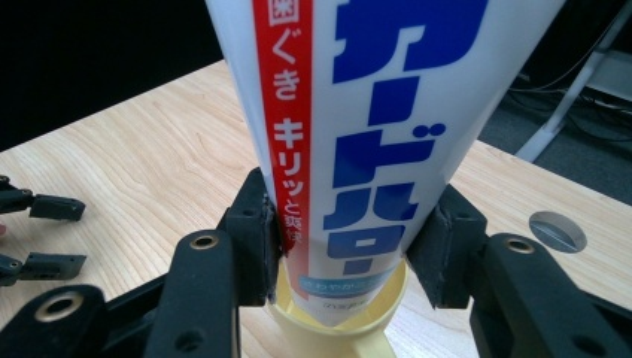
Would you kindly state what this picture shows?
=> A black gripper holds a white tube with blue and red Japanese lettering in or just above a pale yellow cup on a light wooden table.
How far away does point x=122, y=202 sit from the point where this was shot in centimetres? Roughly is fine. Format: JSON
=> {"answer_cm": 35}
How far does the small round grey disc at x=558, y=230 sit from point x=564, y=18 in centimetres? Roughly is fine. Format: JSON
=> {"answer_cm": 167}
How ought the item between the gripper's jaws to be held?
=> Gently, without squeezing it hard.
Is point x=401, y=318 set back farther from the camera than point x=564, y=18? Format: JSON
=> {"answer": false}
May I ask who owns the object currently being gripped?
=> The photo cannot show its owner.
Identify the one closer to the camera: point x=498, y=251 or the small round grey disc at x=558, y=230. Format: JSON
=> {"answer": "point x=498, y=251"}
